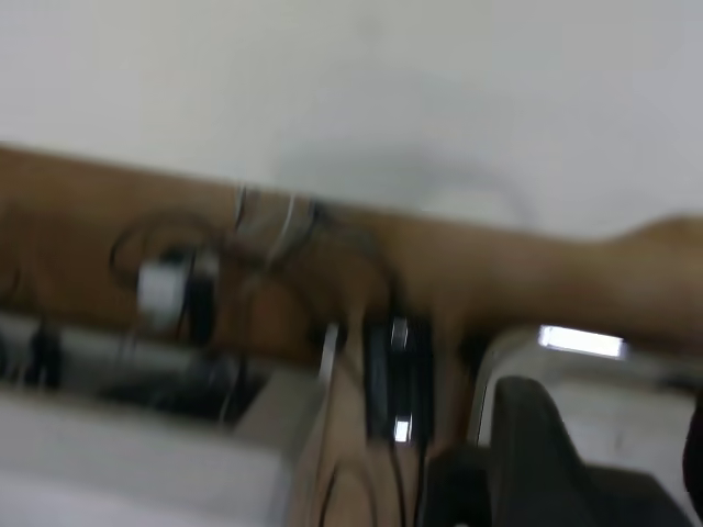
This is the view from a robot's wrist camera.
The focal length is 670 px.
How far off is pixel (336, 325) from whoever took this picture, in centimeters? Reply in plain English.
Measured from the camera, pixel (336, 325) is 45.4 cm away.

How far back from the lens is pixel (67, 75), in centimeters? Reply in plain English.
Seen from the camera, pixel (67, 75) lies at a depth of 43.1 cm.

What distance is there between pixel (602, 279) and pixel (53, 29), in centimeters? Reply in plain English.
The distance separating pixel (602, 279) and pixel (53, 29) is roughly 38.0 cm.

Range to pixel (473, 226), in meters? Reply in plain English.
Seen from the camera, pixel (473, 226) lies at a depth of 0.427 m.

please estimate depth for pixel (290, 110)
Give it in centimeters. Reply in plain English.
The estimated depth of pixel (290, 110) from the camera is 41.8 cm.

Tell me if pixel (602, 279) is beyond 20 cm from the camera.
yes

